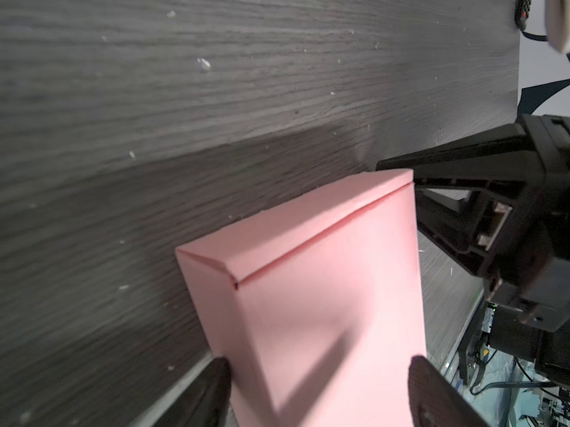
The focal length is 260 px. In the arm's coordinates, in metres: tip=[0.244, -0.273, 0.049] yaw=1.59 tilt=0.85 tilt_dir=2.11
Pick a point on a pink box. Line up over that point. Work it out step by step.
Pink box: at (303, 280)
Going straight down, the gripper lands at: (314, 374)
Offset right in the picture ≈ -0.007 m
Offset up in the picture ≈ 0.035 m
Picture right, in the arm's axes = (cos(yaw), sin(yaw)) = (cos(1.59), sin(1.59)) = (-0.019, 1.000)
Picture up, in the arm's axes = (-sin(yaw), cos(yaw)) = (-1.000, -0.019)
Move = offset right · picture right + offset up · picture up = -0.007 · (-0.019, 1.000) + 0.035 · (-1.000, -0.019) = (-0.035, -0.008) m
New position = tip + move = (0.244, -0.273) + (-0.035, -0.008) = (0.209, -0.281) m
Distance to move = √((-0.035)² + (-0.008)²) = 0.036 m
Lined up before moving (within 0.02 m)? 0.036 ≥ 0.02, so no
